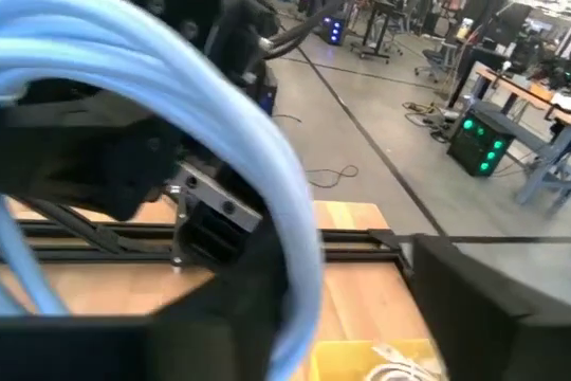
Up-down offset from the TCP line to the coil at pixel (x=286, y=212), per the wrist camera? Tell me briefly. 2.1 cm up relative to the gripper axis.
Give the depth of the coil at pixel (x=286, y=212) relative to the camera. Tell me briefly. That's 8.4 cm.
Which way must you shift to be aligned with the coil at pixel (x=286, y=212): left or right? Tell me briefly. The coil at pixel (x=286, y=212)? left.
